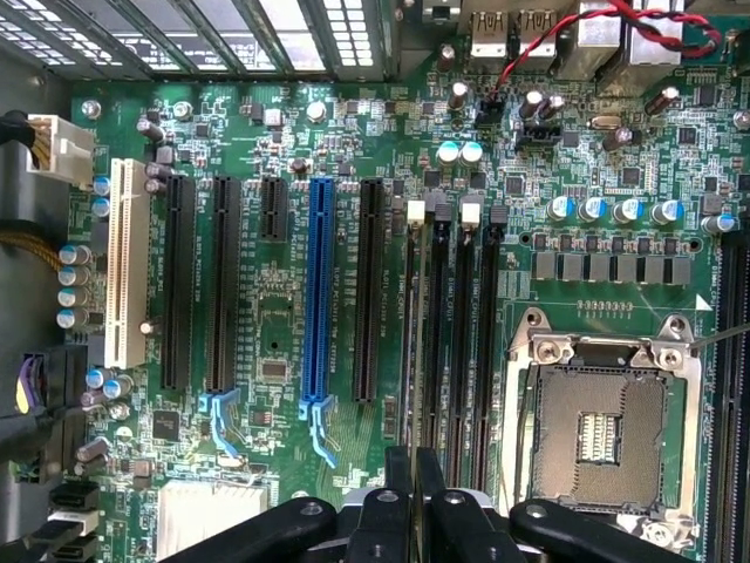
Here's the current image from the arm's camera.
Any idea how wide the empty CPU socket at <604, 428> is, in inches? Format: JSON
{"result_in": 2.0}

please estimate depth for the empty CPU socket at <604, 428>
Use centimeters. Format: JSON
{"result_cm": 18.6}

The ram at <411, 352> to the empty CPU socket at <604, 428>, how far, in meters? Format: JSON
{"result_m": 0.084}

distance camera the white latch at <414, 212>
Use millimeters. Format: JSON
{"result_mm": 174}

